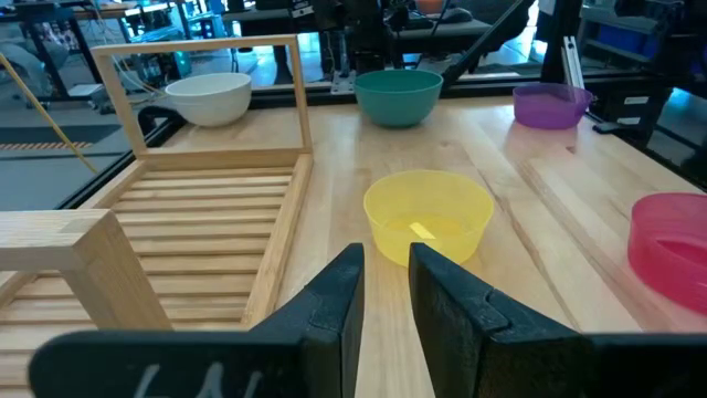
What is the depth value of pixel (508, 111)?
641 mm

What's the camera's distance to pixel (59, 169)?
2432 mm

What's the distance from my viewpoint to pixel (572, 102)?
553 mm

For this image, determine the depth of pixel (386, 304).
283 mm

